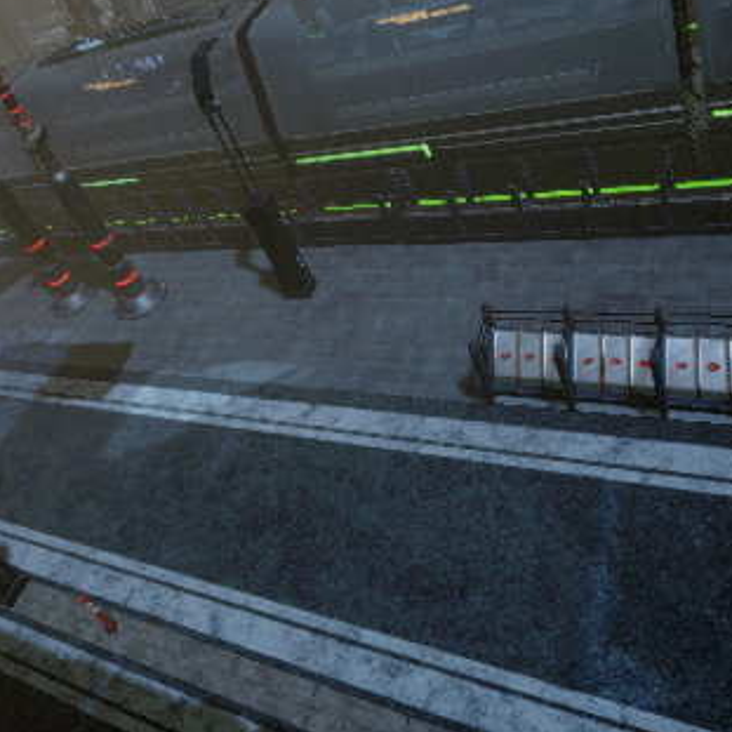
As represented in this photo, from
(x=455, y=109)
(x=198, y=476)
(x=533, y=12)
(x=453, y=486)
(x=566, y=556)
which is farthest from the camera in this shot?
(x=455, y=109)

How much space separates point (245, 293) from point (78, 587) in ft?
23.0

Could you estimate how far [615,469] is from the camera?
38.2 ft

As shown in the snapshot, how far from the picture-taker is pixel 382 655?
10.8 metres

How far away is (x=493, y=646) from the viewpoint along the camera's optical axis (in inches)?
415

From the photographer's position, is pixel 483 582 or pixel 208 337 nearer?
pixel 483 582

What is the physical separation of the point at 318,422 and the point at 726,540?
605 cm

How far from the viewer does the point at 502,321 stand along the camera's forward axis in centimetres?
1404

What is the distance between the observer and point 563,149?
49.5 feet

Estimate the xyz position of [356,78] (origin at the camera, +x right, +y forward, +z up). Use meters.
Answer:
(-0.23, 17.99, 7.13)

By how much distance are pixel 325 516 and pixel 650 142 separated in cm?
892

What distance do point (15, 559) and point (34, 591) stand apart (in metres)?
1.02

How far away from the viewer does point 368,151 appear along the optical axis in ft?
53.9

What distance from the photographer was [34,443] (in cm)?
1568

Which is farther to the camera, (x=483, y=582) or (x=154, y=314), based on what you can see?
(x=154, y=314)

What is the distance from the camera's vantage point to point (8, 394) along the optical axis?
56.3ft

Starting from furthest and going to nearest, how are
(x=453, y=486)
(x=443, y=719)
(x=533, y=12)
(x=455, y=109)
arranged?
(x=455, y=109) > (x=533, y=12) > (x=453, y=486) > (x=443, y=719)

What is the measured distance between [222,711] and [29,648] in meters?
3.74

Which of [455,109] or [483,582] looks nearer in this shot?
[483,582]

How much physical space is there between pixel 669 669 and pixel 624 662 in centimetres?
44

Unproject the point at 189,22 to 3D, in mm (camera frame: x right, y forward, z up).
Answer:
(-4090, 16210, 8072)

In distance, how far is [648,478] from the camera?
449 inches

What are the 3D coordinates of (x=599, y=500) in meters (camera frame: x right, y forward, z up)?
(2.97, 11.40, -1.64)
